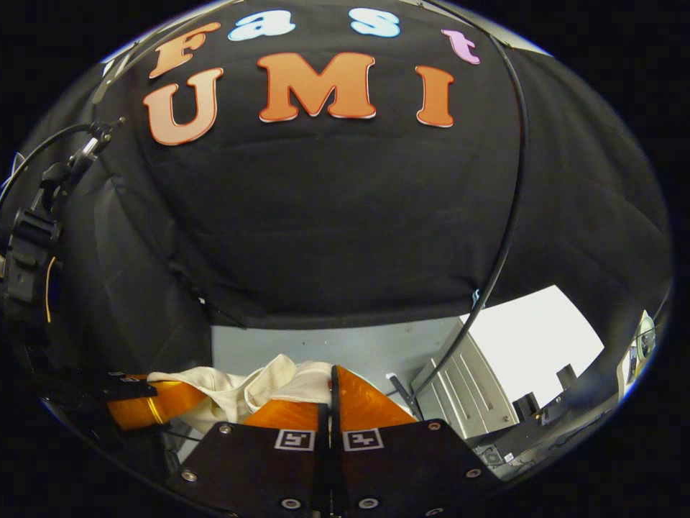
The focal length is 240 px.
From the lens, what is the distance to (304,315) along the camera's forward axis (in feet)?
3.831

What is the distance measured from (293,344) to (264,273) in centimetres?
48.0

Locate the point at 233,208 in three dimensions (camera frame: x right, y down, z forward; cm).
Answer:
(-40.7, -21.6, 76.0)

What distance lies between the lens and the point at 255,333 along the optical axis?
3.794ft

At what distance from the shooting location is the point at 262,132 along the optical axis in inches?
24.25

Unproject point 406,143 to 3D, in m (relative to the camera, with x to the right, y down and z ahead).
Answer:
(0.226, -0.462, 0.702)

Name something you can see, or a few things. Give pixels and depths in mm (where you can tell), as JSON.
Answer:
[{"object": "white cabinet", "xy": [474, 375], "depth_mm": 462}, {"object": "garment", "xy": [231, 385]}, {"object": "pole", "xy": [512, 214], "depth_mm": 301}]

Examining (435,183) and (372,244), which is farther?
(372,244)

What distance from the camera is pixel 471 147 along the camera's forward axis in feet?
2.376

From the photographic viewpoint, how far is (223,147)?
2.017 feet

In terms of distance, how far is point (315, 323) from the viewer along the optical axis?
1.191 meters

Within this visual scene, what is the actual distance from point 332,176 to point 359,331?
2.993 ft

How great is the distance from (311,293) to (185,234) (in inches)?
25.79

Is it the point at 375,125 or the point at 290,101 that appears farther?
the point at 375,125

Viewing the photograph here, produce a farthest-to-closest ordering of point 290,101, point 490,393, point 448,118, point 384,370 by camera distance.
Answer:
point 384,370 > point 448,118 > point 290,101 > point 490,393

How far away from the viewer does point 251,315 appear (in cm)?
112.4

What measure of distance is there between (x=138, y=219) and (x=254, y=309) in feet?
2.483

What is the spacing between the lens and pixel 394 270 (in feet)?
3.409
